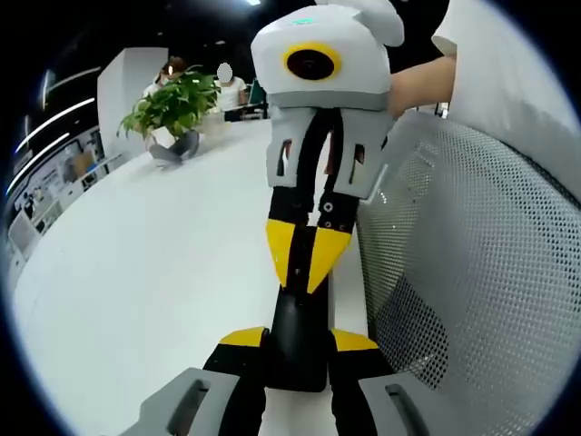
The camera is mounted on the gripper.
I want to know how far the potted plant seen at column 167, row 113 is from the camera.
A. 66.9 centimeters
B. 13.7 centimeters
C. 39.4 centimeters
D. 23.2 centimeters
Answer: C.
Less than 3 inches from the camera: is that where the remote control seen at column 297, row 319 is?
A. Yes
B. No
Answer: B.
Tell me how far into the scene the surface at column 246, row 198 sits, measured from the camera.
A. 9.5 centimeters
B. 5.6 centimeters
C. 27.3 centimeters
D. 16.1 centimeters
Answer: C.
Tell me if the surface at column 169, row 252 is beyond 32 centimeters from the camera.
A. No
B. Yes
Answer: A.
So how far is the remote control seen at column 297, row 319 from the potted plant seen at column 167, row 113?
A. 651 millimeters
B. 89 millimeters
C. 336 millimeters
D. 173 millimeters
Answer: A.
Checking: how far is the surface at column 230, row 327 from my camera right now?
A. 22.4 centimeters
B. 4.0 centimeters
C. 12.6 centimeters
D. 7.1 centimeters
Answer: C.
